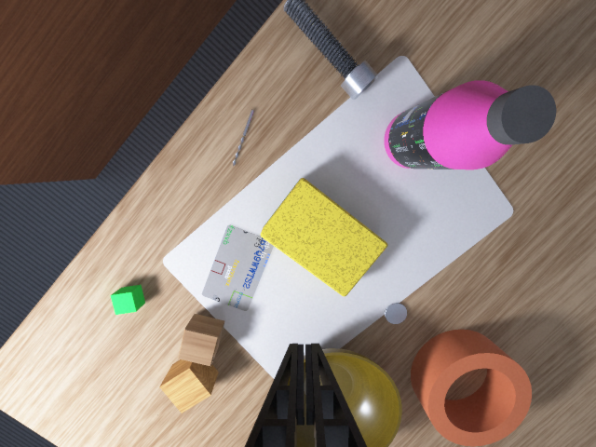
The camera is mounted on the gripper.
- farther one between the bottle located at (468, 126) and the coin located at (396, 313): The coin.
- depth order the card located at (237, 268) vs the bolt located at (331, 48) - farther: The card.
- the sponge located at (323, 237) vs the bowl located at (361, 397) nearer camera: The sponge.
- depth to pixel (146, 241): 33.9 centimetres.
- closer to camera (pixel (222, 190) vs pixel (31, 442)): Pixel (222, 190).
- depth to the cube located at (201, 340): 32.3 centimetres.
